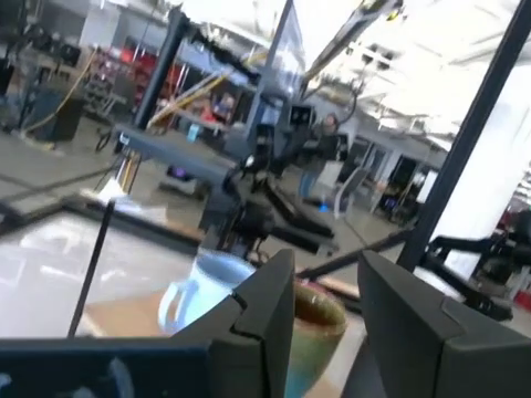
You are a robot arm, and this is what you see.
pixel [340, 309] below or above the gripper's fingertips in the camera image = below
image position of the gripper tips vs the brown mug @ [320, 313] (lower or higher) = higher
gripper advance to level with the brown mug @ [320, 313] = 0.246 metres
